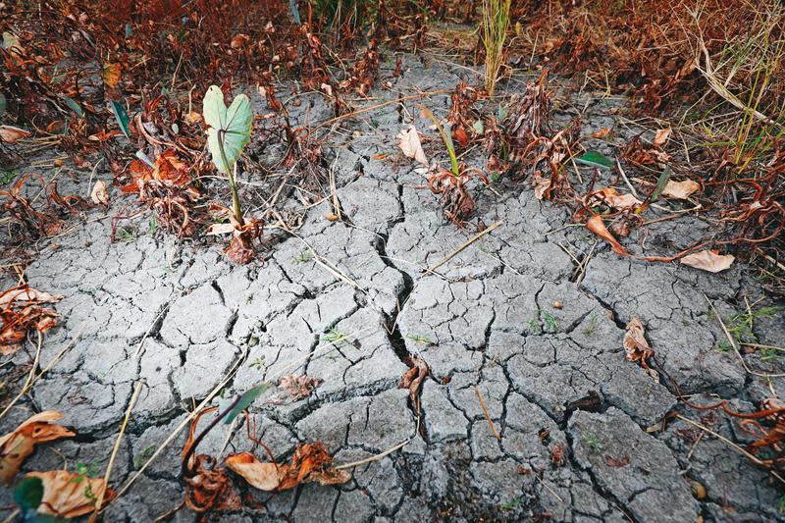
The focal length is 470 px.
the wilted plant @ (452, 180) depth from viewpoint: 29 inches.
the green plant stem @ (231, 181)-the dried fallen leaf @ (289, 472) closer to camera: The dried fallen leaf.
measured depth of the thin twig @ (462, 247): 29 inches.
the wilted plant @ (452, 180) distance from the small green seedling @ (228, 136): 13 inches.
